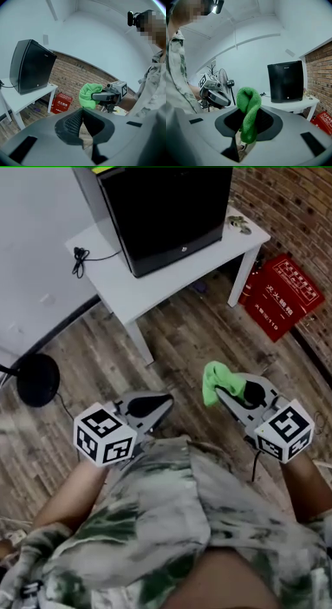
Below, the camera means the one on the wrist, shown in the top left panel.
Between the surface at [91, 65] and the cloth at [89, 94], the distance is 105.2 cm.
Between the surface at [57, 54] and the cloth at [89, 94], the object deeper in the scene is the surface at [57, 54].
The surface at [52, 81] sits 109.7 cm from the camera.
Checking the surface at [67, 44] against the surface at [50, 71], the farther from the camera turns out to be the surface at [67, 44].
